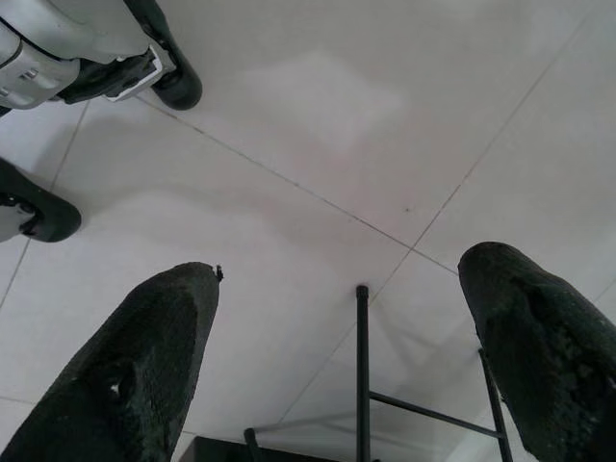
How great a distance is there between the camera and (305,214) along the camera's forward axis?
65.9 cm

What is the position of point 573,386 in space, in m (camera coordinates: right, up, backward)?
(0.042, -0.026, -0.061)

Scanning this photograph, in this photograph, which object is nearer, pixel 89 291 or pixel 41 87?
pixel 41 87

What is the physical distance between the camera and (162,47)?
0.441 m

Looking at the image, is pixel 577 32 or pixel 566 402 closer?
pixel 566 402

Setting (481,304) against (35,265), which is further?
(35,265)

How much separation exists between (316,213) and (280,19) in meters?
0.297

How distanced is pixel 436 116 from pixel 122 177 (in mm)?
505

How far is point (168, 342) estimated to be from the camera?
7.1 centimetres

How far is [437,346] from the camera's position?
2.927ft

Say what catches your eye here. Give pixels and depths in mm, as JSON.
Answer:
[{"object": "pale tiled floor", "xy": [366, 126], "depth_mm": 623}]

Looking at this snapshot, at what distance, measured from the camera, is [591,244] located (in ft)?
2.913

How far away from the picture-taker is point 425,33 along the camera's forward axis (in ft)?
1.931

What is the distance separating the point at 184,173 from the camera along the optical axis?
0.589m

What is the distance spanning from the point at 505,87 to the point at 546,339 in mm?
711

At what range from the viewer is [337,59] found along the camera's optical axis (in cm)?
57.2

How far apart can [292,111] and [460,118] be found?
0.293 m

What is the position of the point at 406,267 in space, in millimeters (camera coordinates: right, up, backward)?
(195, -82, -764)
